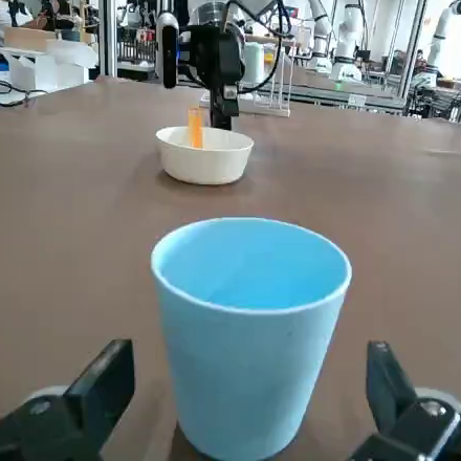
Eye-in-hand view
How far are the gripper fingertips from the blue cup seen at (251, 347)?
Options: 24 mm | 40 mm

24 mm

